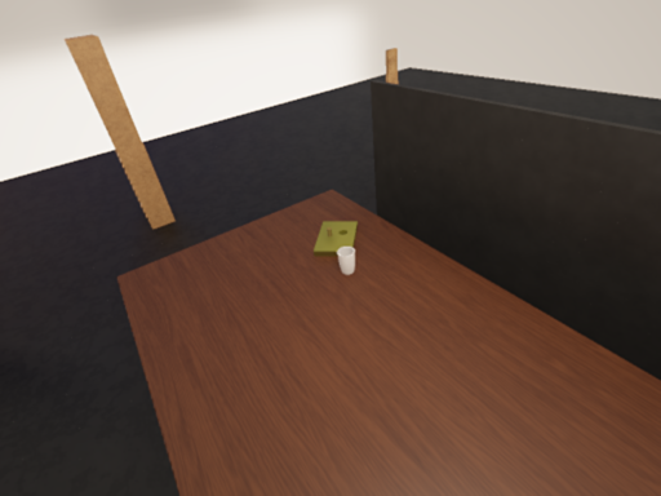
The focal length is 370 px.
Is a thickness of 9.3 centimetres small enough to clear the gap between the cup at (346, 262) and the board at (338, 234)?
no
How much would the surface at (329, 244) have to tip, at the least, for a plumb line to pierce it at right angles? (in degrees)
1°
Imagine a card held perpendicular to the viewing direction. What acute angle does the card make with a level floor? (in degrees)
55°
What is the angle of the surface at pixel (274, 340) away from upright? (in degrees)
90°
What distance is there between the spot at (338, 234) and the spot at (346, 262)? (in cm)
20.1 centimetres
